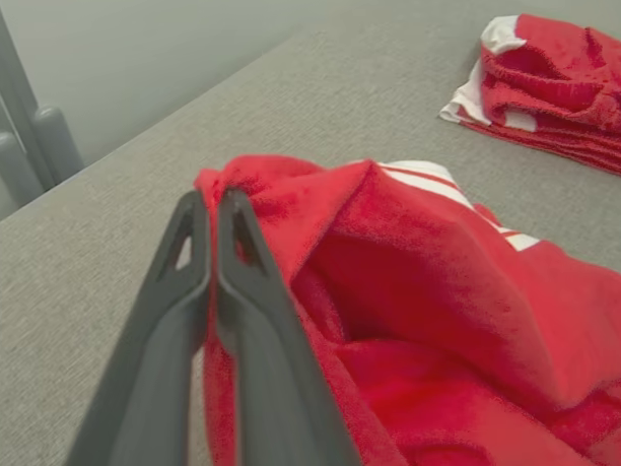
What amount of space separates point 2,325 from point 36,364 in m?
0.038

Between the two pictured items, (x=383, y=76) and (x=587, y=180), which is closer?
(x=587, y=180)

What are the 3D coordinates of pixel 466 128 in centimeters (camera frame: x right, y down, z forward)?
(11.6, -8.0, 40.3)

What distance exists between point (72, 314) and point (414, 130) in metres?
0.279

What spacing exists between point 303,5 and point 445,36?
47.8 cm

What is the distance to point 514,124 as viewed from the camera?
0.397 metres

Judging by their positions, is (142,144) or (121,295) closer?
(121,295)

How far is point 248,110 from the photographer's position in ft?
1.354

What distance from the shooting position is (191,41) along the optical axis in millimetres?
719

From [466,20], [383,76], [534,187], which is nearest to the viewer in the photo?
[534,187]

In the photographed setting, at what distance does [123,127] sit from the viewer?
0.705 m

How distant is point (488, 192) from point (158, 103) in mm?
543

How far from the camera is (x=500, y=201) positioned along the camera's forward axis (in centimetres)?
35.8

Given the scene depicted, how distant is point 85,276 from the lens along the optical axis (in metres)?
0.293

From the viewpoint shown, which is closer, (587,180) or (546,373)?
(546,373)

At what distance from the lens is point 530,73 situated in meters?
0.400

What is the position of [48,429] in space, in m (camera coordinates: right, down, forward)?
(-0.129, 0.099, 0.234)

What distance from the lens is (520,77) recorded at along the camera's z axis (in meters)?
0.387

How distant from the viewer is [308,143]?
1.250ft

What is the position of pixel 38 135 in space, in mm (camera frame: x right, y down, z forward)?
(-354, -126, 586)

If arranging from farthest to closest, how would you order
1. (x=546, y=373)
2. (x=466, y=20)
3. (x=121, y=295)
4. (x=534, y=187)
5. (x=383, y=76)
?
(x=466, y=20), (x=383, y=76), (x=534, y=187), (x=121, y=295), (x=546, y=373)

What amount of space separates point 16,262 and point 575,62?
438 mm
